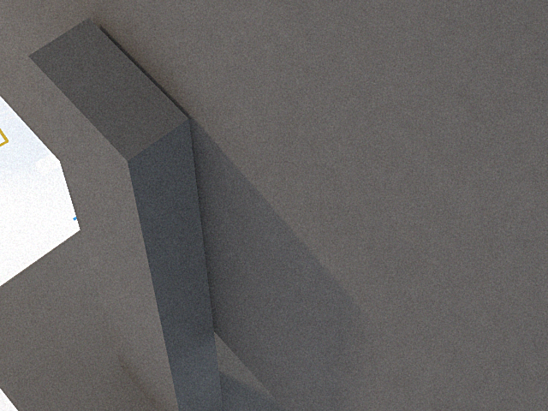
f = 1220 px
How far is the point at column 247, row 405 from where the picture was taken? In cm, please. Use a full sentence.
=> From the look of it, the point at column 247, row 405 is 63.0cm from the camera.
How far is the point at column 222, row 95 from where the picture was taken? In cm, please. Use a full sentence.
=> From the look of it, the point at column 222, row 95 is 36.2cm from the camera.
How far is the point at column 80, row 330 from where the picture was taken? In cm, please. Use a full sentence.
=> From the look of it, the point at column 80, row 330 is 65.2cm from the camera.
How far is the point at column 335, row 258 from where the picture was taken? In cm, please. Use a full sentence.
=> From the look of it, the point at column 335, row 258 is 36.8cm from the camera.
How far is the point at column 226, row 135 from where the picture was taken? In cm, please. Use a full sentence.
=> From the look of it, the point at column 226, row 135 is 38.0cm from the camera.
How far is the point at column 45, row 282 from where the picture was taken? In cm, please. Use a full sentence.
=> From the look of it, the point at column 45, row 282 is 66.7cm from the camera.
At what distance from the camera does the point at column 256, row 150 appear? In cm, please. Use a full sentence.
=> The distance between the lens and the point at column 256, row 150 is 36.7cm.
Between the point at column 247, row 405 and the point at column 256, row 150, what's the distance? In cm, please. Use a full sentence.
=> The distance from the point at column 247, row 405 to the point at column 256, row 150 is 29.0cm.
